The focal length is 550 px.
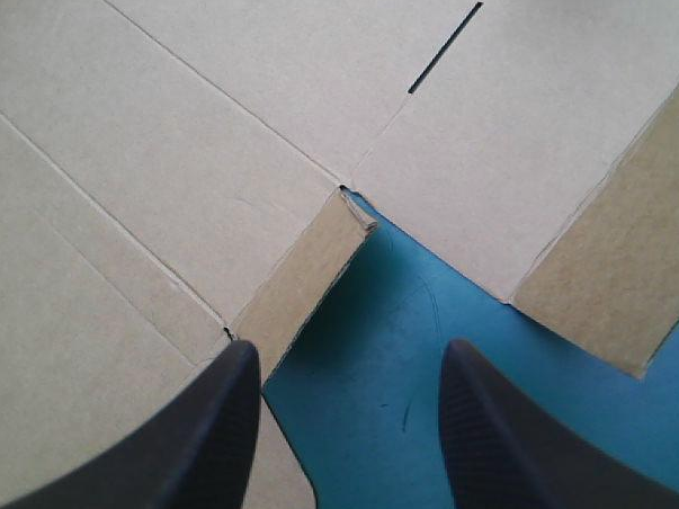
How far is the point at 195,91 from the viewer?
1.064 feet

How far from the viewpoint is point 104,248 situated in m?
0.326

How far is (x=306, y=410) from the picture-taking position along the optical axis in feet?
0.935

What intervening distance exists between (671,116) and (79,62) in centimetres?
33.2

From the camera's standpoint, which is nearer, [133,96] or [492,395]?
[492,395]

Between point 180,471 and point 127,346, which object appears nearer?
point 180,471

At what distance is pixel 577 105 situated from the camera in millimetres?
270

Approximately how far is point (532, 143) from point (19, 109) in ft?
1.025

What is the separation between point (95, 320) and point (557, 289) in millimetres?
249

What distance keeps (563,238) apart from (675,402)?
0.084m

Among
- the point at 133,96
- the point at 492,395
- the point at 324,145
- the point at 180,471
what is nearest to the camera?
the point at 180,471

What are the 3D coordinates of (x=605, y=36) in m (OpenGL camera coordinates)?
(0.130, 0.107, -0.271)

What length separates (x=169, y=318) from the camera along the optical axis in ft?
1.017

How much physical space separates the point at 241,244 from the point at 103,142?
0.372ft

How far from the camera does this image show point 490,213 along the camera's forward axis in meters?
0.274

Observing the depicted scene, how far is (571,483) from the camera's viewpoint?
7.0 centimetres

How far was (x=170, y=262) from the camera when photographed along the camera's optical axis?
0.314 meters

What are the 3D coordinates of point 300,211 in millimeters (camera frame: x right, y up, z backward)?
(-21, 23, -298)

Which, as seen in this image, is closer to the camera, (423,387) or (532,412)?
(532,412)

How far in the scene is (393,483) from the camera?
270 mm

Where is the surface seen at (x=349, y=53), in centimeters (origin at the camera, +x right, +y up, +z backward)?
(0.6, 11.1, -30.3)

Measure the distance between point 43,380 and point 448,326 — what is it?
23.3cm

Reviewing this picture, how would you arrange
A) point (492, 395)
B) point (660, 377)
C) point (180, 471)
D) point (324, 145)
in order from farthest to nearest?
point (324, 145) → point (660, 377) → point (492, 395) → point (180, 471)
